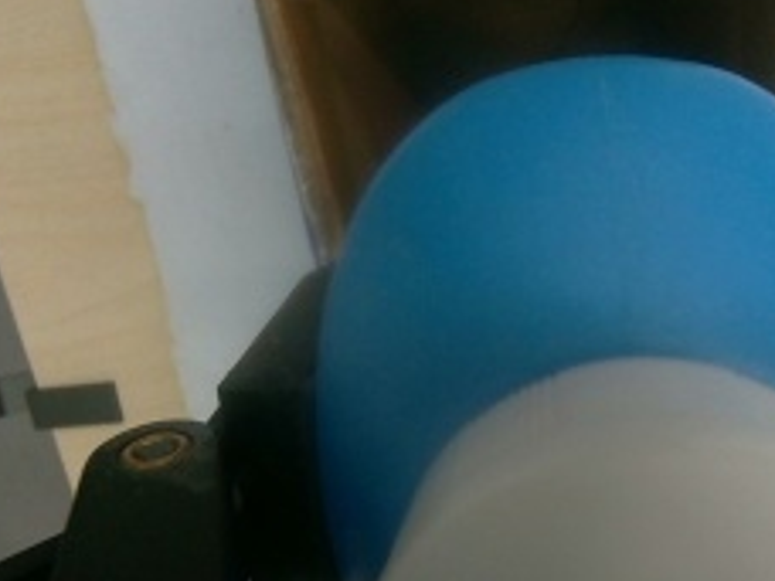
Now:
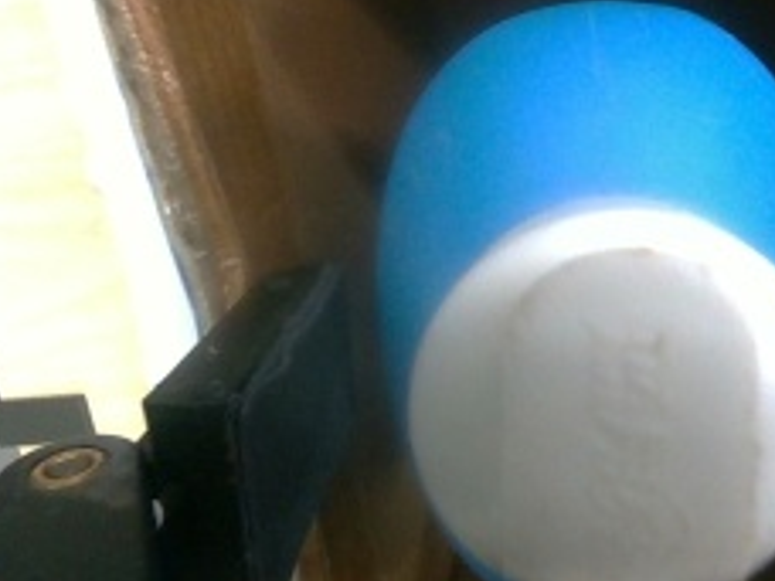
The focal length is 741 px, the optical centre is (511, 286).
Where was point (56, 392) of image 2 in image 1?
[87, 380]
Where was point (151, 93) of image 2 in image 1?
[288, 122]
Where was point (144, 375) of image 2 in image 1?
[175, 362]
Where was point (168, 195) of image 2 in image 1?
[293, 183]
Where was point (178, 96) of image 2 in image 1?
[301, 124]
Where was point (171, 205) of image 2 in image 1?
[295, 189]
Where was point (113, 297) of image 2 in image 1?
[145, 296]
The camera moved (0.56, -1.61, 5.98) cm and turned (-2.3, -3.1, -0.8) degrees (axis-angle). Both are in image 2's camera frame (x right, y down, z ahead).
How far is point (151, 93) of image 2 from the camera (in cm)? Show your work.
In image 1: (288, 122)
Lens distortion: small
Corrected for the turn = (288, 122) rotated by (2.3, 3.1, 0.8) degrees = (332, 90)
Disparity in x = 332 - 151 = 181 px
Pixels from centre = 332 - 511 = -179 px
Depth = (focal length × move right - pixels from centre × move ahead) / disparity = (741 × 0.56 - (-179) × 5.98) / 181 = (414.96 - (-1070.42)) / 181 = 1485.38 / 181 = 8.2 cm
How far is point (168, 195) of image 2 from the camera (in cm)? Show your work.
In image 1: (293, 183)
Lens distortion: small
Corrected for the turn = (293, 183) rotated by (2.3, 3.1, 0.8) degrees = (336, 151)
Disparity in x = 336 - 168 = 168 px
Pixels from centre = 336 - 511 = -175 px
Depth = (focal length × move right - pixels from centre × move ahead) / disparity = (741 × 0.56 - (-175) × 5.98) / 168 = (414.96 - (-1046.5)) / 168 = 1461.46 / 168 = 8.7 cm
